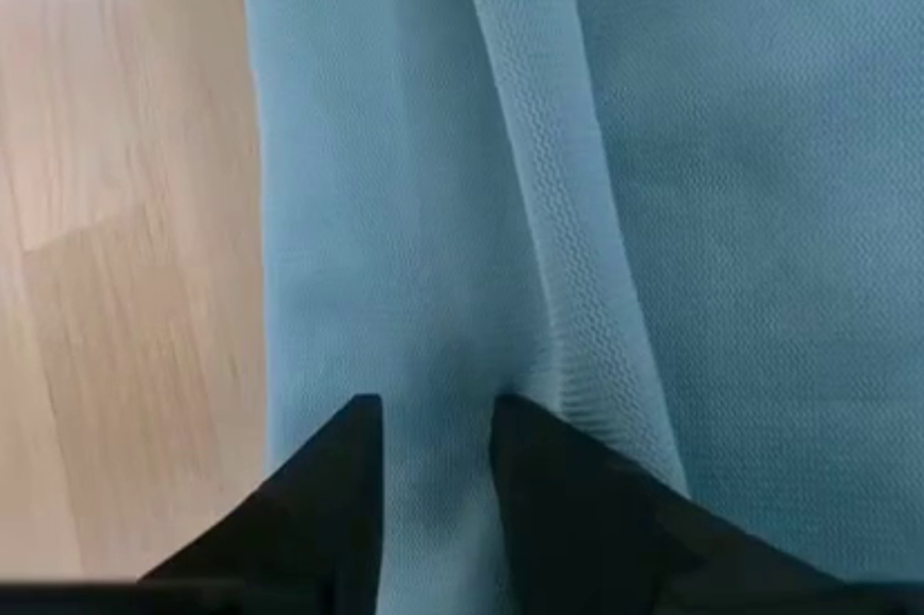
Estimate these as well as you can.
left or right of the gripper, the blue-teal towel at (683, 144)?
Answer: right
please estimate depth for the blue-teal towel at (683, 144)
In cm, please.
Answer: 10.1
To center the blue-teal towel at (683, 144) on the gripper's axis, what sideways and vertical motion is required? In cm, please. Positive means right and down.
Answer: (3.1, -4.2)
